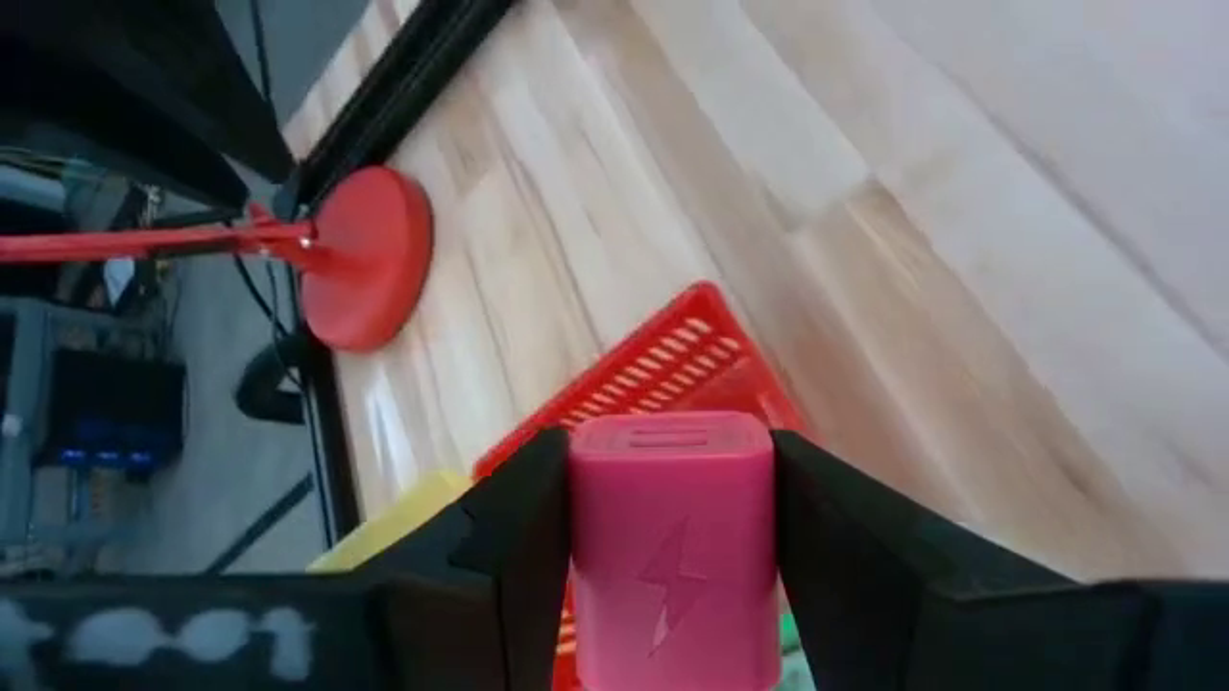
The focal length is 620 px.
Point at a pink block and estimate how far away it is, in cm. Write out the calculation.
Position in the image: (669, 538)
Edge pixels: (570, 553), (774, 550)
Apparent span = √((774 − 570)² + (553 − 550)²) = 204 px
Actual span ≈ 3.1 cm
Distance = focal length × actual span / apparent span = 620 × 3.1 / 204 = 9.4 cm
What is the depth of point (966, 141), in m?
0.241
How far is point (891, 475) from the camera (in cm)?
23.7
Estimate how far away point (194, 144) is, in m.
0.195
